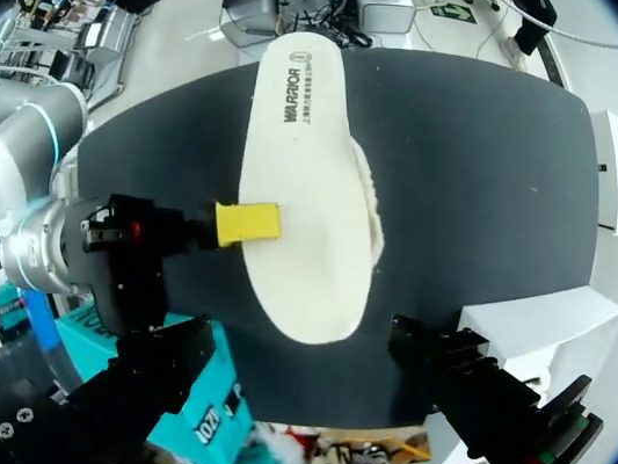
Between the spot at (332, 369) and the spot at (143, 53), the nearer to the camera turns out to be the spot at (332, 369).
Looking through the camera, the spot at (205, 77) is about 0.310 m away.
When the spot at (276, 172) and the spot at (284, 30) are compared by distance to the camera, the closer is the spot at (276, 172).
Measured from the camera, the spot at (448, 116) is 0.270 m away.
